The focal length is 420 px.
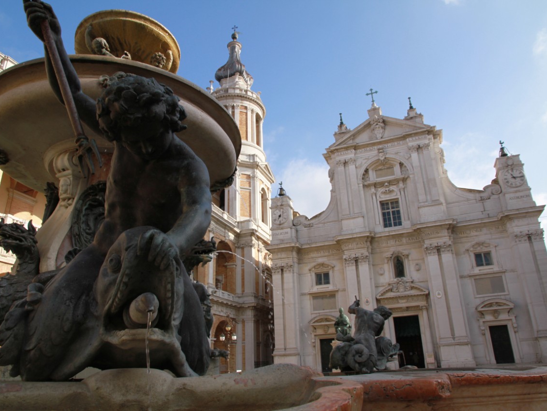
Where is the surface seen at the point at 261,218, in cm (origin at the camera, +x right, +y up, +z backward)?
(-98, -102, -3453)

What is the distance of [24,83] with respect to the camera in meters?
3.50

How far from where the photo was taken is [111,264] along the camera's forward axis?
1.81 meters

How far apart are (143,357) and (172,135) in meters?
1.07

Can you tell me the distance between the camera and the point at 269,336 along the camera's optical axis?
3162 cm

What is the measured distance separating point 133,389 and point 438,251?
24761 mm

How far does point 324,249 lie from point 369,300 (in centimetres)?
448

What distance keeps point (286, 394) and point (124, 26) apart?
14.0 ft

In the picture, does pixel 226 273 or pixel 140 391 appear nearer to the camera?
pixel 140 391

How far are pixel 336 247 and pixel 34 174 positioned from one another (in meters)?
23.4

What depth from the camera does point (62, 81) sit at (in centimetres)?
256

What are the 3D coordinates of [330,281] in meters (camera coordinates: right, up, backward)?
(3.56, -4.69, -26.24)

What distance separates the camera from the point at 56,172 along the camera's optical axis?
13.3 ft

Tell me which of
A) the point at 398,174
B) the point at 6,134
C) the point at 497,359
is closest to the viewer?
the point at 6,134

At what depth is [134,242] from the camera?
5.53 ft

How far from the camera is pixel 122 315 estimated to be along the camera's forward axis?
1754 mm

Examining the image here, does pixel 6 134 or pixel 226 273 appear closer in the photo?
pixel 6 134

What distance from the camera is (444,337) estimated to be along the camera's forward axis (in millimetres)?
22385

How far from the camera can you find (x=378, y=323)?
8.94 m

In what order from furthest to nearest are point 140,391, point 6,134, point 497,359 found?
point 497,359, point 6,134, point 140,391

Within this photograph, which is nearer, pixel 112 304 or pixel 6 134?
pixel 112 304

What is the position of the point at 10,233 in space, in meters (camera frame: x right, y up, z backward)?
(-2.04, -0.22, -3.27)

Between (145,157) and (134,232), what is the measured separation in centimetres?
51
